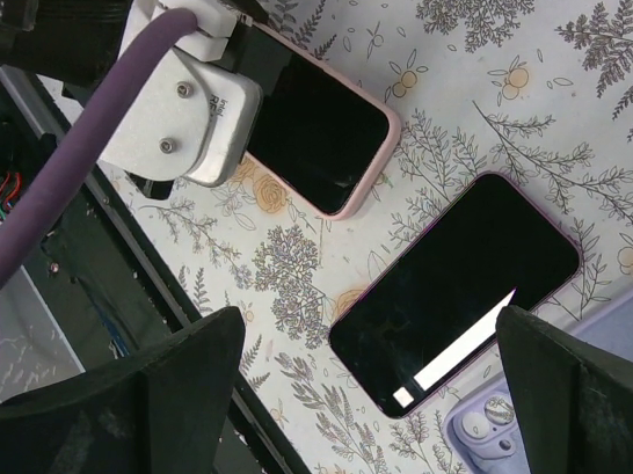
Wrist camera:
Q1. What's the biggest dimension of the phone seen at (x=492, y=253)? In millimetres, please. Leave out the unit.
A1. 144

Q2. What's the minimum gripper opening that fits around the phone seen at (x=492, y=253)? In millimetres, please. Leave out the unit.
A2. 67

